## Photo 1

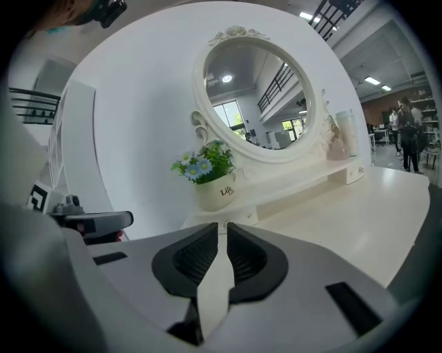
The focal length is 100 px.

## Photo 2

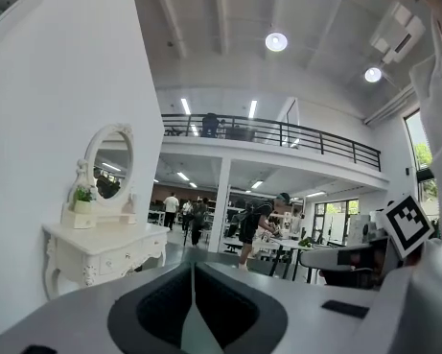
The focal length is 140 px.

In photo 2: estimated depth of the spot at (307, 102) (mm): 4422
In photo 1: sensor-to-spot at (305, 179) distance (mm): 261
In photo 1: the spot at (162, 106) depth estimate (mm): 378
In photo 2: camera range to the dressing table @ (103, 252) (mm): 443
